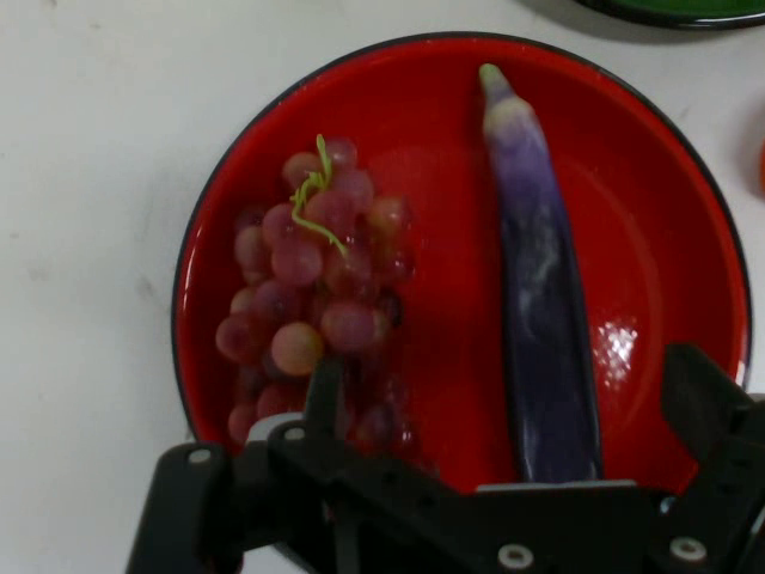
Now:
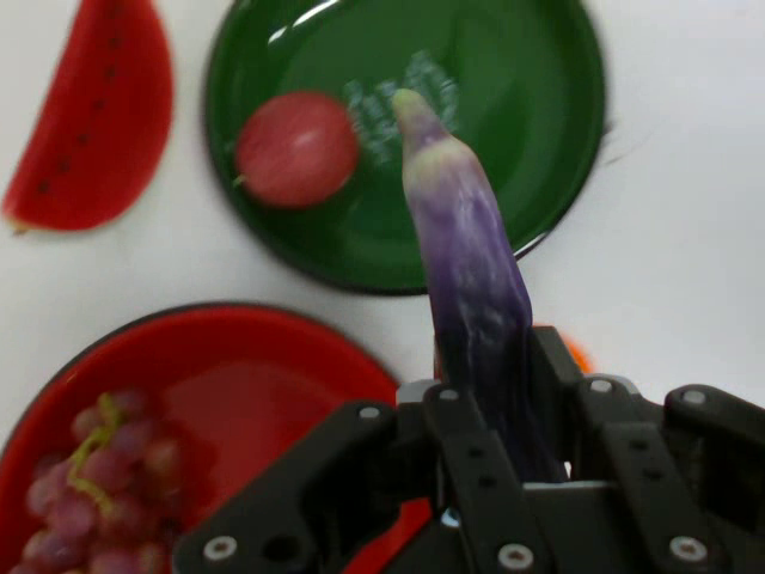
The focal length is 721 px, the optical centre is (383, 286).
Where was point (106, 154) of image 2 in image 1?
out of view
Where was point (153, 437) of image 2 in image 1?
[376, 191]
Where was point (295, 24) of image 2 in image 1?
out of view
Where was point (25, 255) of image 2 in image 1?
out of view
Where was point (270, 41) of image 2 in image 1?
out of view
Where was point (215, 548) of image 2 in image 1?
on the gripper
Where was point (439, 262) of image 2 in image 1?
moved
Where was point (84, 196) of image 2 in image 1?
out of view
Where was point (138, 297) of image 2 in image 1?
[346, 38]
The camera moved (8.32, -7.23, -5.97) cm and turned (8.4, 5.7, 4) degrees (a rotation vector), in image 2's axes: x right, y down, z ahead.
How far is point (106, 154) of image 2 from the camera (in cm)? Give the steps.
Match in image 1: out of view, so can't triangulate
Depth by eye ≈ 38.9 cm
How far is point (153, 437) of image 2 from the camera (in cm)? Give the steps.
Match in image 1: (376, 191)
Lens distortion: small
Without the rotation = (376, 191) rotated by (-8.4, -5.7, -4) degrees = (301, 300)
Shift in x = 301 − 153 = 148 px
Pixels from centre = 301 − 383 = -82 px
Depth = (focal length × move right − pixels from centre × move ahead) / shift = (721 × 8.32 − (-82) × (-5.97)) / 148 = (5998.72 − 489.54) / 148 = 5509.18 / 148 = 37.2 cm
